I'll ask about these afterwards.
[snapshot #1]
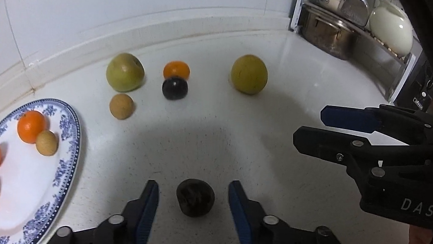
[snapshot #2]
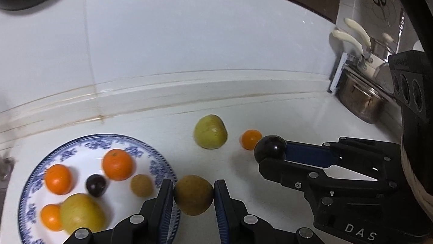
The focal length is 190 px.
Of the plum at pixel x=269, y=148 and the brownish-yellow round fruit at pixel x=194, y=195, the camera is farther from the plum.
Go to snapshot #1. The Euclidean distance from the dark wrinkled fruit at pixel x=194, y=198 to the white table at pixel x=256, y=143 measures 9.2 cm.
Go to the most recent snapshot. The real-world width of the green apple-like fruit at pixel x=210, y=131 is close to 4.7 cm.
